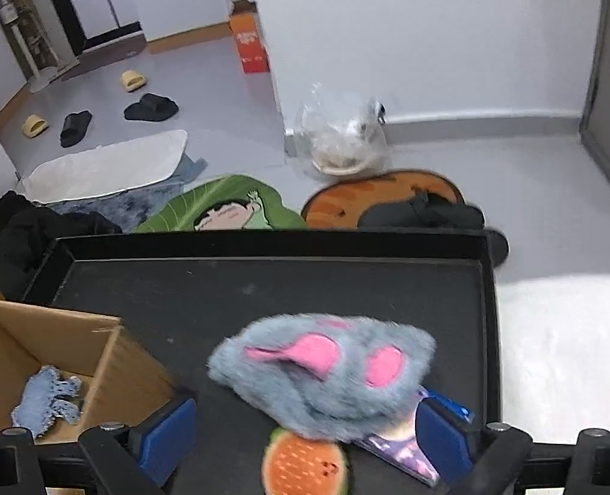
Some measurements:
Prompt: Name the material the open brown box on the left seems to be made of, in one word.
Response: Cardboard

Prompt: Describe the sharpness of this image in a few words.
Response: Somewhat soft and slightly grainy

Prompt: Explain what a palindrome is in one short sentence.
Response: A palindrome is a word or phrase that reads the same forwards and backwards.

Prompt: How far is the spot near (305, 473) from the tray near (268, 284) (m)?
Response: Roughly 0.162 m.

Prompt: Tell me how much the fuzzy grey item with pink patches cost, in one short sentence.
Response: I can't tell its price from a photo.

Prompt: From this vantage point, how far off is the tray near (268, 284) (m)?
Response: I'd say 0.355 m.

Prompt: Camera-to-spot near (305, 473) range (m)?
Response: Maybe 0.227 m.

